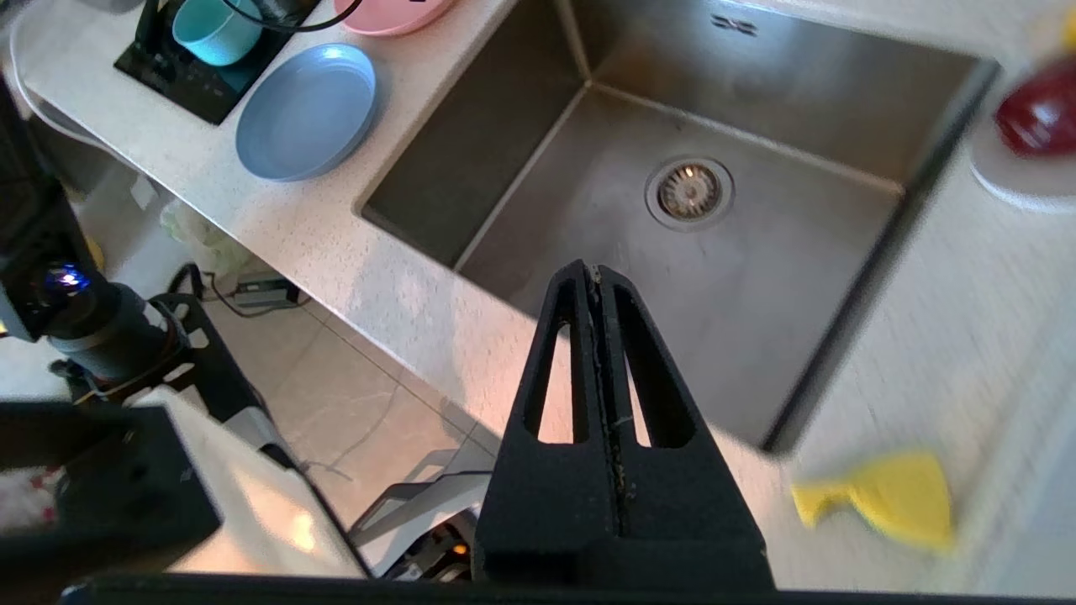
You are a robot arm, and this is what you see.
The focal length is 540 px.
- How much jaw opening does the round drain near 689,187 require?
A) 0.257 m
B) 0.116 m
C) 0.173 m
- B) 0.116 m
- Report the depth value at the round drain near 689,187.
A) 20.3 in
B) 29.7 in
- B) 29.7 in
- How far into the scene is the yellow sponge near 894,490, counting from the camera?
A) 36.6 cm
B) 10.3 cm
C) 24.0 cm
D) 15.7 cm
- A) 36.6 cm
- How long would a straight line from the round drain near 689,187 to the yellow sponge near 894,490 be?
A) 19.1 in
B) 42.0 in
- A) 19.1 in
